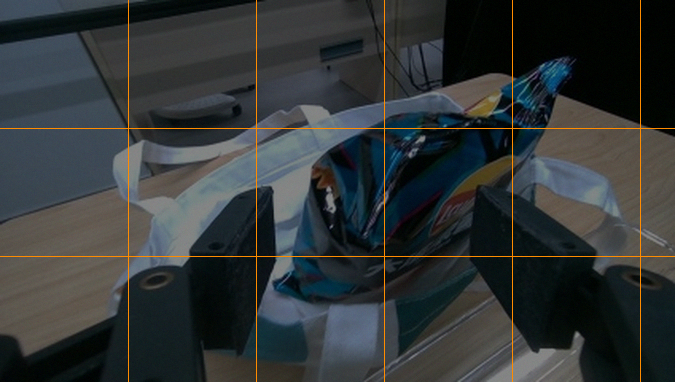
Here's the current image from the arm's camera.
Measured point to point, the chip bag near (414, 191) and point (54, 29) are 1010mm apart.
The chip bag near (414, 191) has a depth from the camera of 153mm.
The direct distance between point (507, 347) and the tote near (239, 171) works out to 275mm.
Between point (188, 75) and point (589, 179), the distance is 1369mm.
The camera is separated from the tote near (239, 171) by 341mm.
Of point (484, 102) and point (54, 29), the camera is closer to point (484, 102).
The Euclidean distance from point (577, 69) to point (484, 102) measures 1407mm.
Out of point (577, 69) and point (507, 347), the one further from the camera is point (577, 69).
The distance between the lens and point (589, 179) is 235mm.
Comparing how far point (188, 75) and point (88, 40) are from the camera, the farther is point (188, 75).
